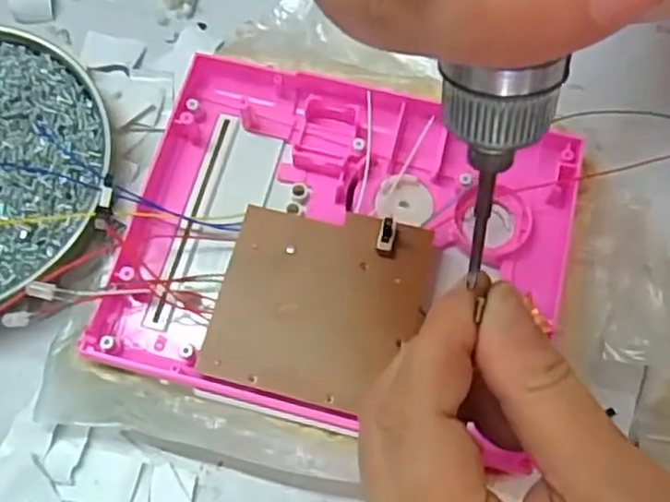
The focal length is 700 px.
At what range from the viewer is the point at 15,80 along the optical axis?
31.4 centimetres

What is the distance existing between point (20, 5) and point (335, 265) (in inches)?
8.57

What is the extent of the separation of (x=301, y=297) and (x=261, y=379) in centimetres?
3.4

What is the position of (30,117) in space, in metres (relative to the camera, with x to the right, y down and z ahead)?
(-0.135, -0.059, 0.313)

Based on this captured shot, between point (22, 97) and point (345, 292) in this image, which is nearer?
point (345, 292)

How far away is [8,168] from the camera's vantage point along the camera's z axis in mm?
312

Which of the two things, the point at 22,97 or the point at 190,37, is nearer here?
the point at 22,97

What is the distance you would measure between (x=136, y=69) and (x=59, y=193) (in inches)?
2.79

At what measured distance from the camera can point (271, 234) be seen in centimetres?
27.0

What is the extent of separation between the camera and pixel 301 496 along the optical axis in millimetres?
274

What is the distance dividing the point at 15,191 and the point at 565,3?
10.91 inches

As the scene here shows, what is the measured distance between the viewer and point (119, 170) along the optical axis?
1.052ft

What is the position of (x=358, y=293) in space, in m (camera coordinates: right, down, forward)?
(0.009, 0.016, 0.261)

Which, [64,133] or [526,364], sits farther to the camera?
[64,133]

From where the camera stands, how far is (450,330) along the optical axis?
0.17 metres

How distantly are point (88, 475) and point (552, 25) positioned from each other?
24.6 cm

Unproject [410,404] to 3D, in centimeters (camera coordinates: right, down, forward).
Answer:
(1.8, 3.6, 16.6)

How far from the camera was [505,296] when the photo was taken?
0.571ft

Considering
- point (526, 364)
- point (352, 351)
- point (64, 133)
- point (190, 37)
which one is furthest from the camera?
point (190, 37)

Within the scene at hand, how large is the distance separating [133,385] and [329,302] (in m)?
0.08

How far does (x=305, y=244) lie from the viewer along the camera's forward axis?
26.9cm

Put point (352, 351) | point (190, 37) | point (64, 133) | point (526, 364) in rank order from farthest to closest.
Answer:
point (190, 37)
point (64, 133)
point (352, 351)
point (526, 364)

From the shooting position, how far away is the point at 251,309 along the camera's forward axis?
0.853 feet
